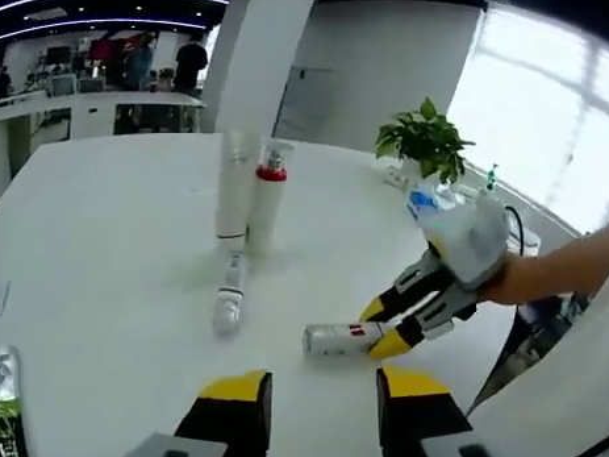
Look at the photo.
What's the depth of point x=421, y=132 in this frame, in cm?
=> 92.5 centimetres
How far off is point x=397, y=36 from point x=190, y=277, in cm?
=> 311.4 centimetres
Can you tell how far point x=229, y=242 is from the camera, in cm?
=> 38.1 centimetres
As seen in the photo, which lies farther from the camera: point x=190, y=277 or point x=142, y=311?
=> Point x=190, y=277
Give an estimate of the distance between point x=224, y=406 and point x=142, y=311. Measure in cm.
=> 24.0 centimetres
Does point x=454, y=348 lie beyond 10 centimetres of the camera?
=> Yes
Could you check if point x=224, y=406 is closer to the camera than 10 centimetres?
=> Yes
